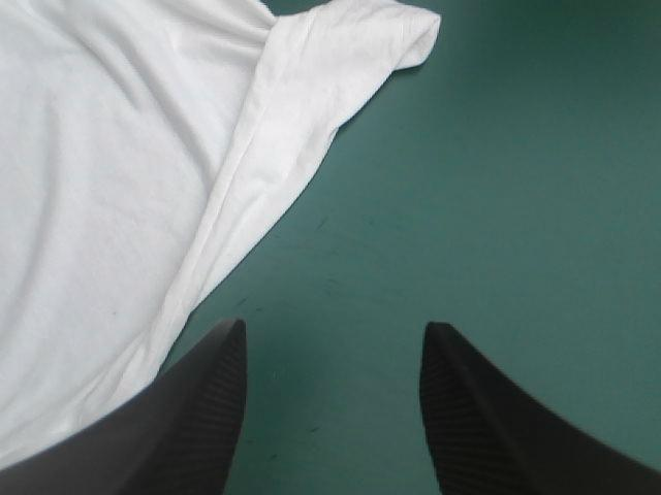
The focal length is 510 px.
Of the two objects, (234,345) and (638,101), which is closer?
(234,345)

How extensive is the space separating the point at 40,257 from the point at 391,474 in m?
0.287

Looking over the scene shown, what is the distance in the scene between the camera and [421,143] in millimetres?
416

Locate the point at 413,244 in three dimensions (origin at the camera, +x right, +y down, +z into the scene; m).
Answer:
(0.065, 0.017, 0.396)

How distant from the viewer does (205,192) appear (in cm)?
38.1

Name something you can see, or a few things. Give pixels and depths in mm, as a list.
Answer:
- folded sleeve [363, 53]: 425 mm

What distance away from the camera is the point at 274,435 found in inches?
13.93

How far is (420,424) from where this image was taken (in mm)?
368

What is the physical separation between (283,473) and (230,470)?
1.40 inches

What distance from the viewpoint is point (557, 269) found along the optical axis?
40.8cm

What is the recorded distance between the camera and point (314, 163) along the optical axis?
0.398 meters

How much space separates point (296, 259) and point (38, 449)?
20.7cm

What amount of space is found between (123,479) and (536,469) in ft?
0.166

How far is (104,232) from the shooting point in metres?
0.365

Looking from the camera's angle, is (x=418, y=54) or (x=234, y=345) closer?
(x=234, y=345)

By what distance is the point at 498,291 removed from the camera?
1.305 ft

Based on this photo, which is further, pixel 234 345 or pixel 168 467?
pixel 234 345

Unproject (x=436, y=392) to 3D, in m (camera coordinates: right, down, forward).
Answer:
(0.022, 0.036, 0.108)
